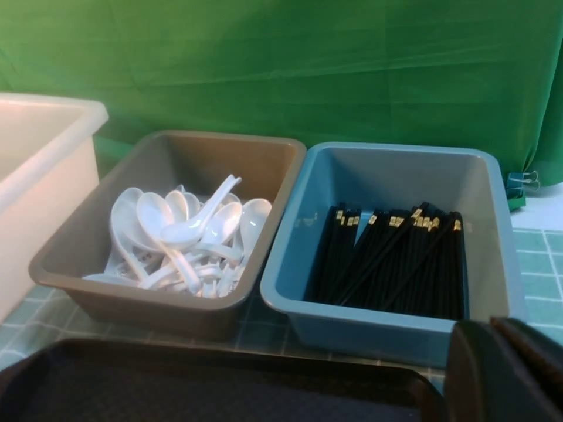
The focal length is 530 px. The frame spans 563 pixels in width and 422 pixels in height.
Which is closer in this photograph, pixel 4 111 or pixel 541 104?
pixel 541 104

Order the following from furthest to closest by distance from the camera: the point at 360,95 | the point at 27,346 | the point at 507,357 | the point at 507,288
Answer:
the point at 360,95 → the point at 27,346 → the point at 507,288 → the point at 507,357

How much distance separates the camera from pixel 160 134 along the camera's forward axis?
0.714 m

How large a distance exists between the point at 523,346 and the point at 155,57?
64.0cm

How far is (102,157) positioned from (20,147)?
110mm

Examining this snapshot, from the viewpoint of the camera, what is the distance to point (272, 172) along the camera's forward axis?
698 mm

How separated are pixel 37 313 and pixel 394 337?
0.386 meters

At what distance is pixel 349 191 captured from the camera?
2.272ft

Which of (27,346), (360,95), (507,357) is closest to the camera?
(507,357)

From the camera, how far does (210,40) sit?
63.9 centimetres

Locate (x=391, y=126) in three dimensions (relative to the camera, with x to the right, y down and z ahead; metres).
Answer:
(0.137, -0.105, 0.663)

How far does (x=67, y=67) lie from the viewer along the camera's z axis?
27.47 inches

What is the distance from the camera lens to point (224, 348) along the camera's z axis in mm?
538

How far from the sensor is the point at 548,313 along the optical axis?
1.799ft

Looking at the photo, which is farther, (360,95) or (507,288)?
(360,95)

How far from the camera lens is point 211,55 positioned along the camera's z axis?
2.132 ft

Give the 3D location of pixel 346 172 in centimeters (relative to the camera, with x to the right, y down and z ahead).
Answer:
(8.3, -4.9, 68.1)

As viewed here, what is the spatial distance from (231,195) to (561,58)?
406mm

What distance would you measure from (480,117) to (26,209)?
523mm

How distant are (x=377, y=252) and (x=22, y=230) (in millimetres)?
389

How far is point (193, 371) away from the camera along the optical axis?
512 millimetres

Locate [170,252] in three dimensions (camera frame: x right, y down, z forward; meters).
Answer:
(-0.117, 0.044, 0.563)
